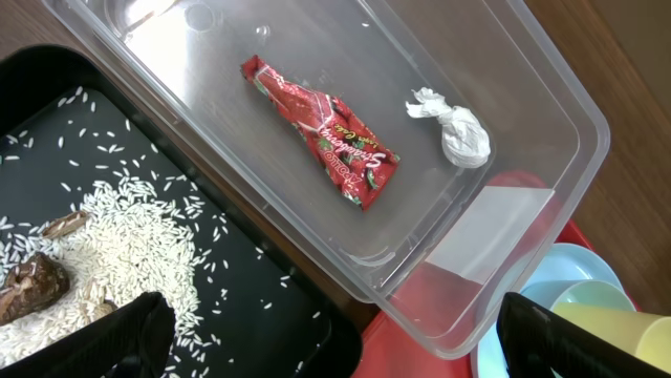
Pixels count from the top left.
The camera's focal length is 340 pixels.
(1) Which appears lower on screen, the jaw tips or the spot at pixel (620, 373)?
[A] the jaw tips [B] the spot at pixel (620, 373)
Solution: [B]
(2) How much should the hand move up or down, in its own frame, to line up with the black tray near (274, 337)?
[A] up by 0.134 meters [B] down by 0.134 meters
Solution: [B]
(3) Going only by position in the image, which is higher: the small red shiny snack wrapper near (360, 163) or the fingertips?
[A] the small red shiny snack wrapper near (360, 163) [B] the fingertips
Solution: [A]
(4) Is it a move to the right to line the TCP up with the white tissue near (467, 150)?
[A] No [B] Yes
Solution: [B]
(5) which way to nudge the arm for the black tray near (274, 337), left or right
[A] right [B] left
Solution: [B]
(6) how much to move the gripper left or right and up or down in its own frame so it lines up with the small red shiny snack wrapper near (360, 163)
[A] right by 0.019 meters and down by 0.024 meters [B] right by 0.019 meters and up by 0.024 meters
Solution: [A]
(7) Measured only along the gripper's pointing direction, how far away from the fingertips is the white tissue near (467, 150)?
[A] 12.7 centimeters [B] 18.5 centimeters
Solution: [B]
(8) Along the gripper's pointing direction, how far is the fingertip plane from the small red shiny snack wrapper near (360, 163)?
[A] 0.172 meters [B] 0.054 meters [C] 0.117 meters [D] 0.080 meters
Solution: [A]
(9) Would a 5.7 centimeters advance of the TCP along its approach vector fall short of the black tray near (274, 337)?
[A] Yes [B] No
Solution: [A]
